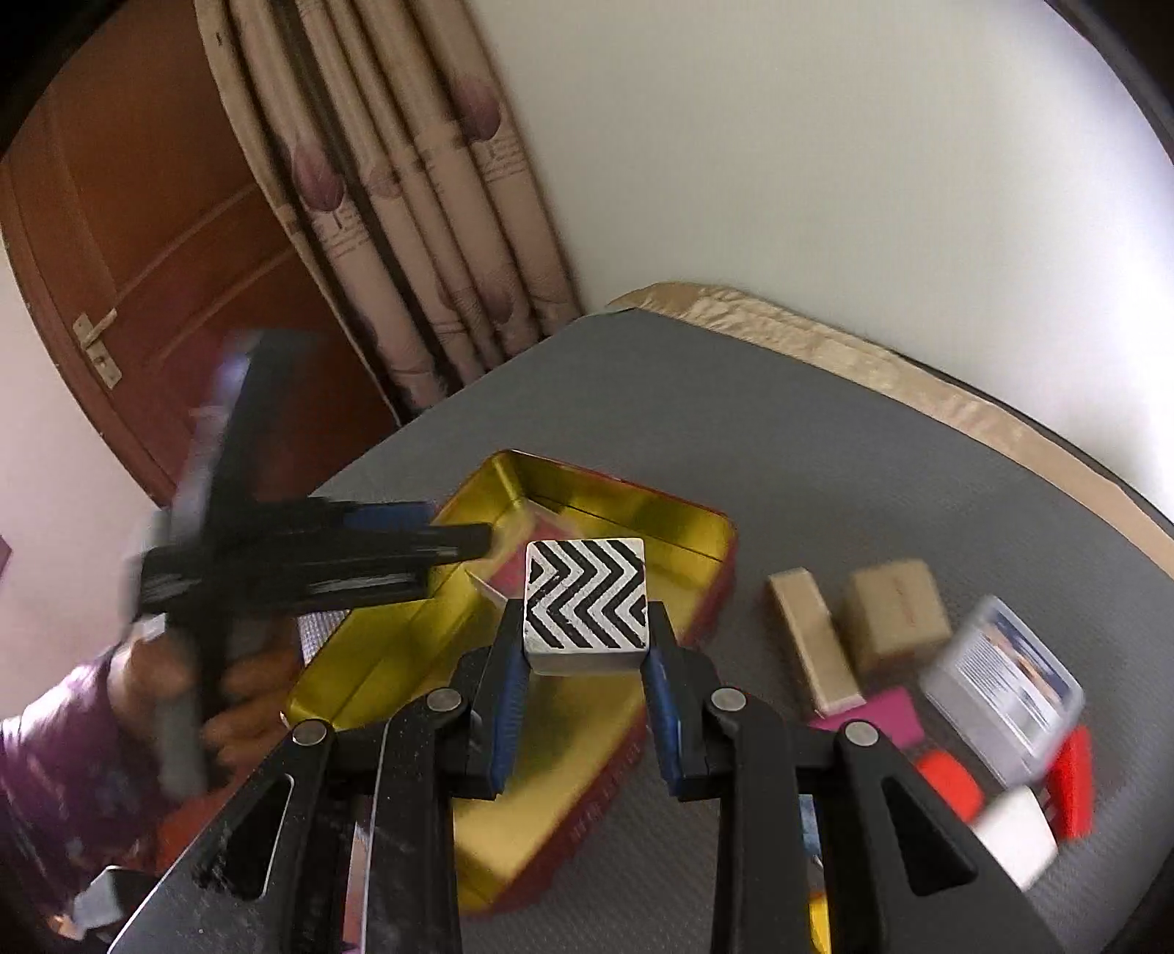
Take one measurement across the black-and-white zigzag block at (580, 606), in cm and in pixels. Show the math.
Real size: about 3.0 cm
Edge pixels: (524, 608), (645, 605)
Apparent size = sqrt((645 - 524)^2 + (608 - 605)^2) = 121 px
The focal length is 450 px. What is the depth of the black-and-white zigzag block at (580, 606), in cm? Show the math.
Depth = focal length * real size / apparent size = 450 * 3.0 / 121 = 11.2 cm
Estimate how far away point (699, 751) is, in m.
0.07
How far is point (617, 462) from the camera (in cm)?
35.7
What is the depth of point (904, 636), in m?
0.16
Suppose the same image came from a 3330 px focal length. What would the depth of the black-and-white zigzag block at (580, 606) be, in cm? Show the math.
Depth = focal length * real size / apparent size = 3330 * 3.0 / 121 = 82.6 cm
